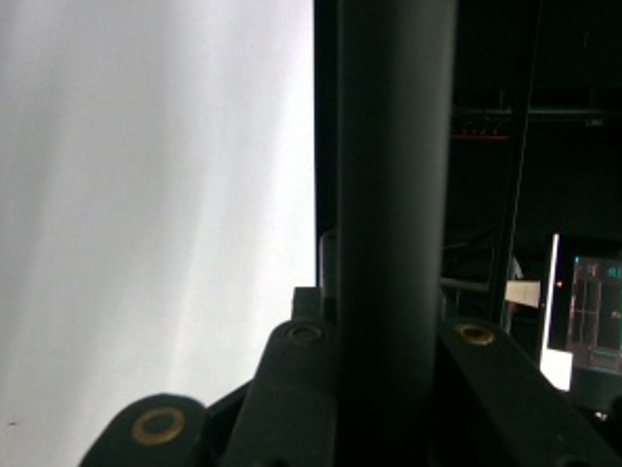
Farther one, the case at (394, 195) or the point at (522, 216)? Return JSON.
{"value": "point at (522, 216)"}
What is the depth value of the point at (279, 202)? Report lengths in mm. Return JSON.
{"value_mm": 253}
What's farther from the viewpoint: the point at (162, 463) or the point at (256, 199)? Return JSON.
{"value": "point at (256, 199)"}
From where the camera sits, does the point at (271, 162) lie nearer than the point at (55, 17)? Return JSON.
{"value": false}
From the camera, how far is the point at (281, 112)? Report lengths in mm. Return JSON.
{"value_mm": 245}
